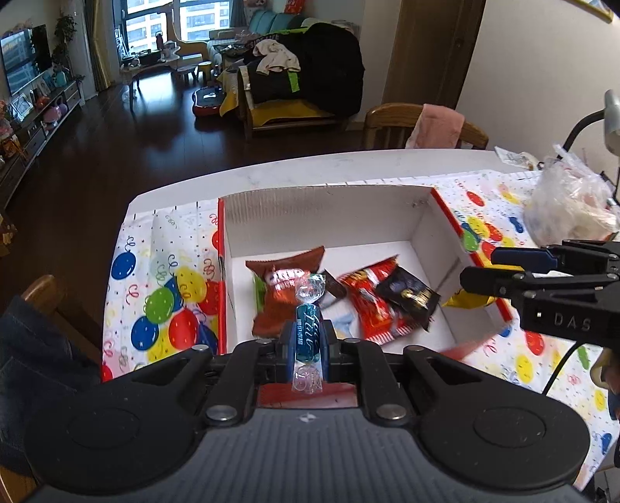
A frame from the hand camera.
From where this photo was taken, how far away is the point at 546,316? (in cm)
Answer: Roughly 10.0 centimetres.
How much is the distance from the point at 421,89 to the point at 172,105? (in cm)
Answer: Roughly 241.4 centimetres.
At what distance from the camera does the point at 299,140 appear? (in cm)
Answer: Roughly 198.3 centimetres.
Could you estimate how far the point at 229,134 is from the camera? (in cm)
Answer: Roughly 204.0 centimetres.
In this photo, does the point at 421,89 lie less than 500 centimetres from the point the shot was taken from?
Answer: Yep.
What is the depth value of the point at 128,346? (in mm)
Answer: Roughly 295 millimetres.
